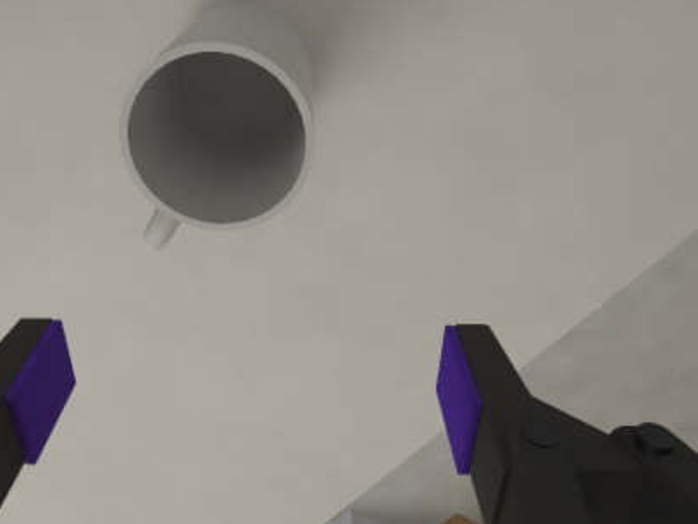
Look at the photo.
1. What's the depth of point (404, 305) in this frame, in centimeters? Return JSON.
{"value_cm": 35.9}
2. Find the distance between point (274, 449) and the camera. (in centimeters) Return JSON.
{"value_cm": 41.1}
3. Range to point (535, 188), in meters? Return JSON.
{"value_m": 0.327}
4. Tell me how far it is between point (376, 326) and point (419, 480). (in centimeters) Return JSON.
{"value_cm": 115.2}
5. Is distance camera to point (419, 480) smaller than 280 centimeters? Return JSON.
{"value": true}
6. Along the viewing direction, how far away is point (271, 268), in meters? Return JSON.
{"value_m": 0.340}
